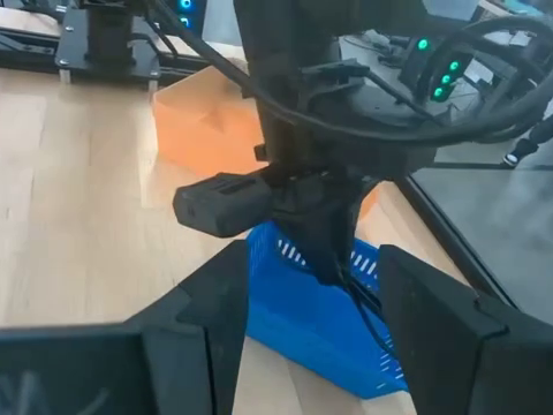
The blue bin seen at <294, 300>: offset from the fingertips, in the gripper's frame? 0.4 centimetres left, 13.9 centimetres down, 18.7 centimetres forward.
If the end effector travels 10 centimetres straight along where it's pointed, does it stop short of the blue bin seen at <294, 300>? Yes.
